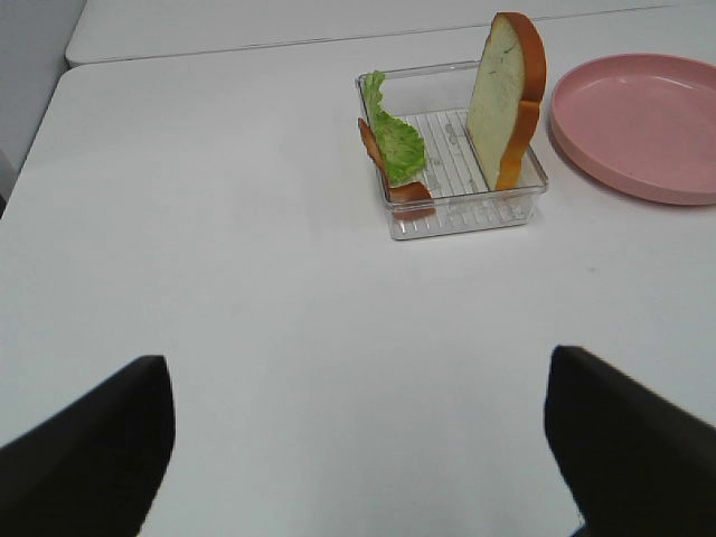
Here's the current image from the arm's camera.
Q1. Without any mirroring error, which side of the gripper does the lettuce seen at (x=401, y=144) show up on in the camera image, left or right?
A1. right

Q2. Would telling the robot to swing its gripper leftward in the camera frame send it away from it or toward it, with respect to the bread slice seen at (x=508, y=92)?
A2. away from it

